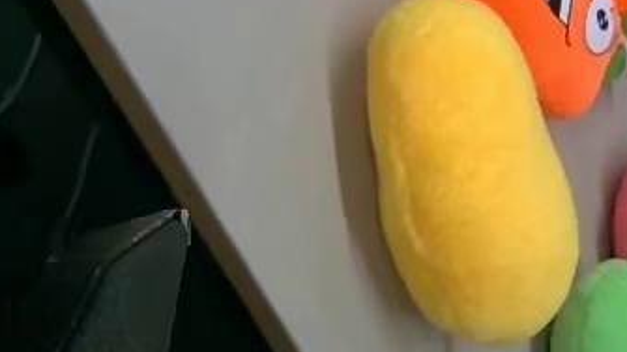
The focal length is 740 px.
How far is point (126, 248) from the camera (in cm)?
8.1
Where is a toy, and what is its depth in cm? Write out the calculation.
Pixel: (476, 205)
Opposite edges: (402, 3), (523, 339)
Span in pixels = √((523 − 402)² + (339 − 3)²) = 357 px
Physical span ≈ 10.8 cm
Distance = focal length × physical span ÷ span in pixels = 740 × 10.8 ÷ 357 = 22.4 cm
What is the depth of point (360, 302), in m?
0.223
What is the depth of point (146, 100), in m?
0.173
